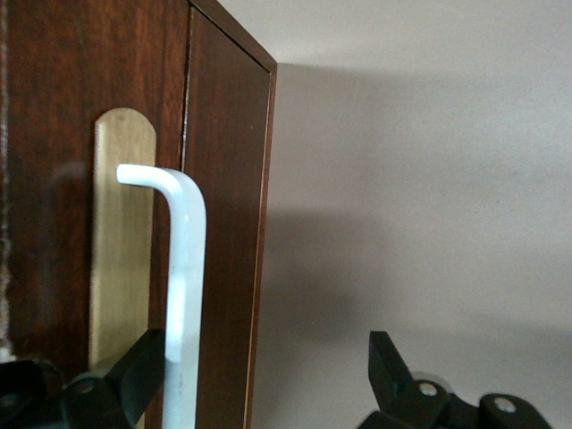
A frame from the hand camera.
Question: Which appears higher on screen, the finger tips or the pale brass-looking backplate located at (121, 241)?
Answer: the pale brass-looking backplate located at (121, 241)

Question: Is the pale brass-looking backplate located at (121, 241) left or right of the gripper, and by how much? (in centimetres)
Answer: left: 5.6 centimetres

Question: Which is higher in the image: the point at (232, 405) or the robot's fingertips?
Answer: the robot's fingertips

